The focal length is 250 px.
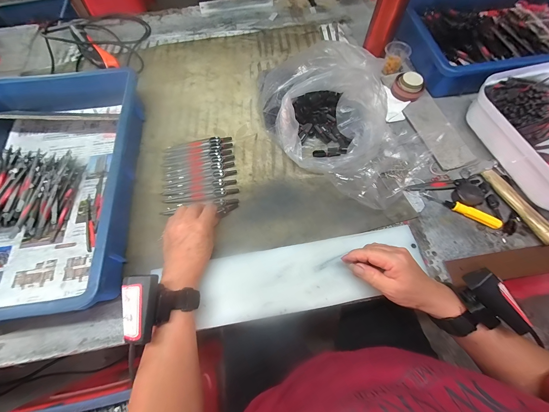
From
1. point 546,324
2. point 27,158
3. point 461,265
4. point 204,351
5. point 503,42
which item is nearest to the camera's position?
point 461,265

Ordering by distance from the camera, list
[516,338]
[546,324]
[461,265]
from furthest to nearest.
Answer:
[546,324], [461,265], [516,338]

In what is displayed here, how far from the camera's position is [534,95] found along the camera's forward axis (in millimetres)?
441

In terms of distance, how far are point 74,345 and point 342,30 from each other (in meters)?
0.833

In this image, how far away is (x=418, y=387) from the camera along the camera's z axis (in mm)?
239

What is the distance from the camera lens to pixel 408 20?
1.756ft

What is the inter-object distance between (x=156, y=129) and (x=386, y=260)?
1.599 ft

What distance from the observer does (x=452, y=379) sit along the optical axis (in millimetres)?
238

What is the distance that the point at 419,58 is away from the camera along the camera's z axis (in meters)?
0.531

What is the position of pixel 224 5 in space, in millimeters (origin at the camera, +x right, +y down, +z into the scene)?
(-136, -545, 678)

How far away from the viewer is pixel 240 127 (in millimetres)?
506

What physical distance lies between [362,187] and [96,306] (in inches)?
17.12

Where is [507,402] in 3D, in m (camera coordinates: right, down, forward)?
(0.192, 0.162, 0.206)

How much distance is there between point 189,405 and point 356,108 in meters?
0.485

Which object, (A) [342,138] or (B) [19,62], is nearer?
(A) [342,138]

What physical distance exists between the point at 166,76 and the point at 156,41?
5.38 inches

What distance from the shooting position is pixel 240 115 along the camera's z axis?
0.520 meters

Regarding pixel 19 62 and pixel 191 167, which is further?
pixel 19 62

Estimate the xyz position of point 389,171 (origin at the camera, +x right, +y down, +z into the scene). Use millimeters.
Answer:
(204, -62, 444)

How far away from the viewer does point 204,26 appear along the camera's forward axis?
64.7cm

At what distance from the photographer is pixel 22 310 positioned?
294 millimetres

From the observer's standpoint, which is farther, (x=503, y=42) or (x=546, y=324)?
(x=546, y=324)

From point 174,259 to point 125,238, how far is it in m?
0.120
